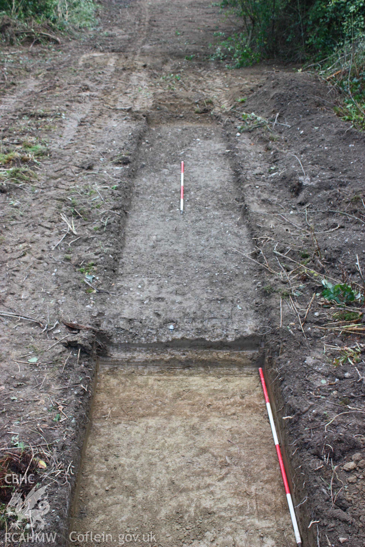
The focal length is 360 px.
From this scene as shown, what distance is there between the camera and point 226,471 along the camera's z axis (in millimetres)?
2572

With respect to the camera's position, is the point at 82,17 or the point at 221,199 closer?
the point at 221,199

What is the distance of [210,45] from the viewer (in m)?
9.02

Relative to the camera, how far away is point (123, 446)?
270 centimetres

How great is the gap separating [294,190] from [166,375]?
2.88 m

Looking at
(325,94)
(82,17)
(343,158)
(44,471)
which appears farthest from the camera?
(82,17)

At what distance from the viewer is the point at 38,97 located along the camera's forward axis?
657 cm

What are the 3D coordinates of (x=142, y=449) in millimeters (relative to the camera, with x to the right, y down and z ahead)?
(-302, 1319, 2676)

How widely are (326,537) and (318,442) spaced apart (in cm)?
52

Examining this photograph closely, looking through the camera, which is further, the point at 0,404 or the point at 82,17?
the point at 82,17

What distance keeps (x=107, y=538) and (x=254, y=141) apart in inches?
211

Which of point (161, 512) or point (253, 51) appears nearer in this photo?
point (161, 512)

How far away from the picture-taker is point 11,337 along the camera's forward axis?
9.82 feet

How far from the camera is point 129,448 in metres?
2.68

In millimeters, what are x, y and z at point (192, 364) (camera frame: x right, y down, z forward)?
(89, 821, 3236)

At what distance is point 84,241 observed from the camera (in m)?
3.96

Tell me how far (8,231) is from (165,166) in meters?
2.49

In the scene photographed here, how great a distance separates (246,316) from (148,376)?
105 cm

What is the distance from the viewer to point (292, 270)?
3600 mm

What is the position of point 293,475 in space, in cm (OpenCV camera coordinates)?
(77, 139, 246)

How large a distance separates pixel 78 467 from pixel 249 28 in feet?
30.9

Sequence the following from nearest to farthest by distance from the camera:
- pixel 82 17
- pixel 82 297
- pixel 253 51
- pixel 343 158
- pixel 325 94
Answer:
pixel 82 297
pixel 343 158
pixel 325 94
pixel 253 51
pixel 82 17

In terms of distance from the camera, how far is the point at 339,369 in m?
2.77
